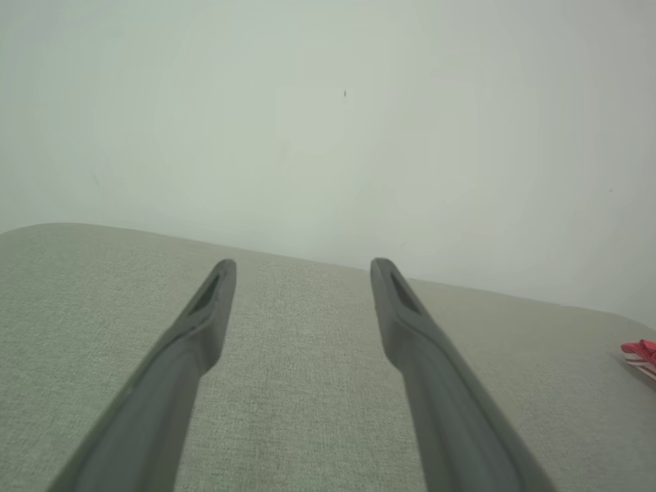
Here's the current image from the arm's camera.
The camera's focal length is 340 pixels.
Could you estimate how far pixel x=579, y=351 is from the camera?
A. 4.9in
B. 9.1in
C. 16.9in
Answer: C
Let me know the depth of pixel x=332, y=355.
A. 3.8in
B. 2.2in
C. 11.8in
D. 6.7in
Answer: C
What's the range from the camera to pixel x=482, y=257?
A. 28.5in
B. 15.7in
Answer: A
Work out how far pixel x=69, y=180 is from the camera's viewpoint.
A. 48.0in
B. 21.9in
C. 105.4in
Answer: B
